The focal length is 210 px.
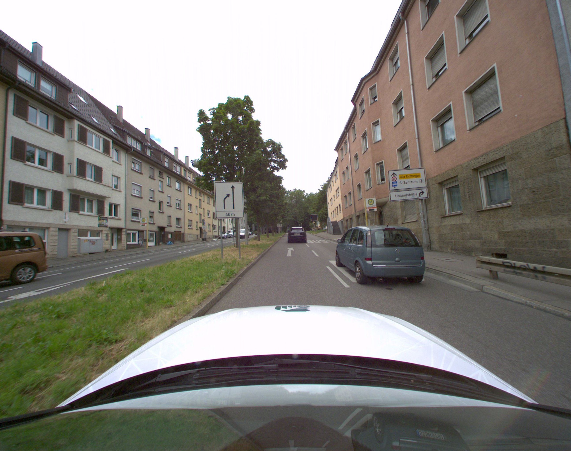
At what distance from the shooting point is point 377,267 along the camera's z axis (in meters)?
4.95

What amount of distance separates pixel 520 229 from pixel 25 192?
26353 mm

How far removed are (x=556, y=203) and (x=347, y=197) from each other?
19851mm

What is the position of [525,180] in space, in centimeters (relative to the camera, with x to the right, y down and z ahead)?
(682, -125, 616)

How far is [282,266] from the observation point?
27.7ft

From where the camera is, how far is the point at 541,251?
588 cm

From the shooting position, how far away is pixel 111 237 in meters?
21.3

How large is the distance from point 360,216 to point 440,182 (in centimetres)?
1125

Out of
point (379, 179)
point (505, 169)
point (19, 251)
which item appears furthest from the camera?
point (379, 179)

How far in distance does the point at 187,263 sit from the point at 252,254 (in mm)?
3316

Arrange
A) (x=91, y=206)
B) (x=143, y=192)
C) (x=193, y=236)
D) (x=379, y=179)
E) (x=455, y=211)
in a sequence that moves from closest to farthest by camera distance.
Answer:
(x=455, y=211) < (x=379, y=179) < (x=91, y=206) < (x=143, y=192) < (x=193, y=236)

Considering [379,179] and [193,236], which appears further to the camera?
[193,236]

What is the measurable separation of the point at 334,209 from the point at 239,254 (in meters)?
31.3

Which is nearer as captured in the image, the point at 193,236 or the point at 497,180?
the point at 497,180

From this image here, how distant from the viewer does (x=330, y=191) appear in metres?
44.0

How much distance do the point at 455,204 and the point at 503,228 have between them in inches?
115

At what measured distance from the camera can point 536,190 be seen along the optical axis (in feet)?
19.3

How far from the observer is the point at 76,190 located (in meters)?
17.7

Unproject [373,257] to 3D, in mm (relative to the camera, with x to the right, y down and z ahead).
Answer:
(1965, 766, 5000)

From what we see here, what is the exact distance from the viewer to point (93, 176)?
762 inches

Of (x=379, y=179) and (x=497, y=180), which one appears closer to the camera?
(x=497, y=180)

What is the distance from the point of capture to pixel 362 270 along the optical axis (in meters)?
5.55

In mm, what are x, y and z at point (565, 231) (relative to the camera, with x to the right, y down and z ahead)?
(6905, 187, 5351)
